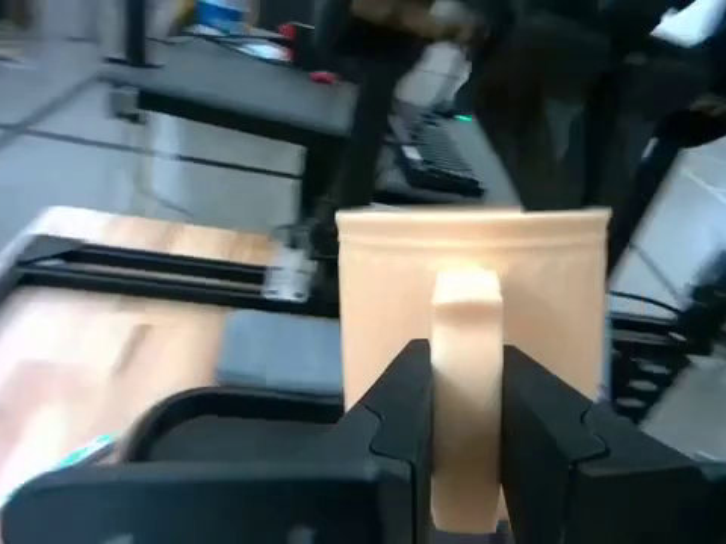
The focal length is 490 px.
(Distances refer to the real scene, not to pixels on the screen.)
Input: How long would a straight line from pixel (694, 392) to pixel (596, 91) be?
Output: 2.37m
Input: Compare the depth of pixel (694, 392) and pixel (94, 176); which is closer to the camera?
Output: pixel (694, 392)
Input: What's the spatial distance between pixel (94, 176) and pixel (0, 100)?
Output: 0.94m
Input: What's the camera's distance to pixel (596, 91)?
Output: 0.16m
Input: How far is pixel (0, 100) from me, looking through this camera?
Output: 2.89m
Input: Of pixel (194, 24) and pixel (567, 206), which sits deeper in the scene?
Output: pixel (194, 24)
